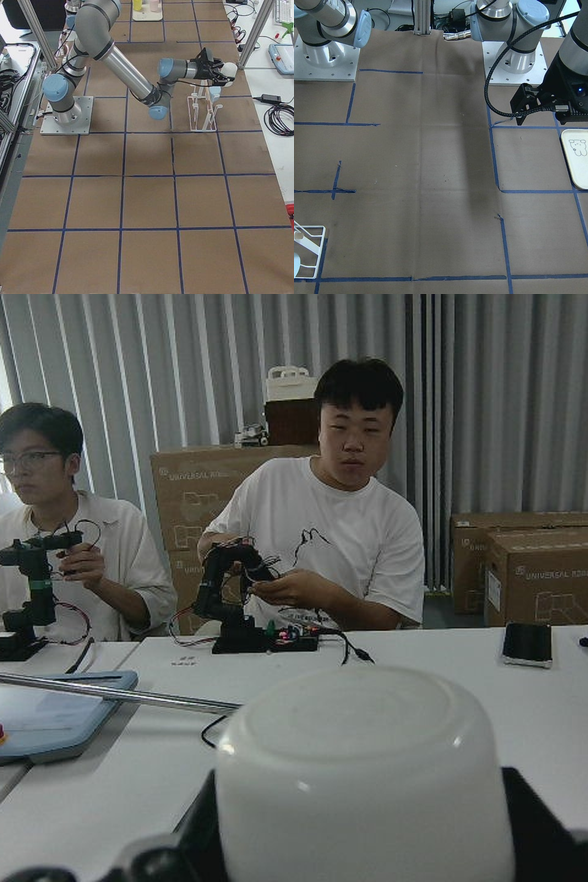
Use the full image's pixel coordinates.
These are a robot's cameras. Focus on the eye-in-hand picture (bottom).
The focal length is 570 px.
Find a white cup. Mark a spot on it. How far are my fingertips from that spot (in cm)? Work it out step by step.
Where the fingertips would meet: at (362, 793), depth ≈ 16.0 cm
White cup: at (353, 773), depth ≈ 9.9 cm
Forward = object depth - fingertip depth = 9.9 - 16.0 = -6.1 cm
Right of the fingertips ≈ -0.6 cm
Down from the fingertips ≈ -2.5 cm
Straight-line distance = √(forward² + right² + down²) = √((-6.1)² + (-0.6)² + (-2.5)²) = 6.6 cm
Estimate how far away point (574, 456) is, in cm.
310.1
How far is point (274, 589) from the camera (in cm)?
125.9
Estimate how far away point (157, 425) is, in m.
3.14
